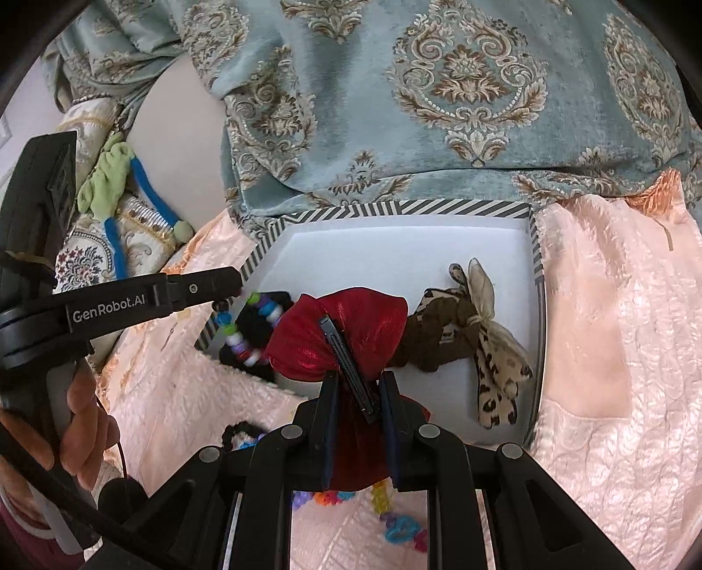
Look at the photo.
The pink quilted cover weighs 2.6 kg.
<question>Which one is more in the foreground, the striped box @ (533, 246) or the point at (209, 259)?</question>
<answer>striped box @ (533, 246)</answer>
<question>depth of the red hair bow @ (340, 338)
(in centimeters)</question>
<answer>12.3</answer>
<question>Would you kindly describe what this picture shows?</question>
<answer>A black gripper holds a shiny red bow over a white box with a striped rim containing other hair accessories, set on a pink quilted cover beside a blue patterned fabric, with another hand-held black device at the left.</answer>
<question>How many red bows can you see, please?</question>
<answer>There is one red bow.</answer>
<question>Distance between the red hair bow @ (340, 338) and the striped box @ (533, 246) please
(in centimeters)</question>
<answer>19.7</answer>
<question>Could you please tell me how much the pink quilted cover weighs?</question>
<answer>The pink quilted cover weighs 2.6 kg.</answer>
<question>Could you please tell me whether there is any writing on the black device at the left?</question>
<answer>Yes, there is writing on the black device at the left.</answer>
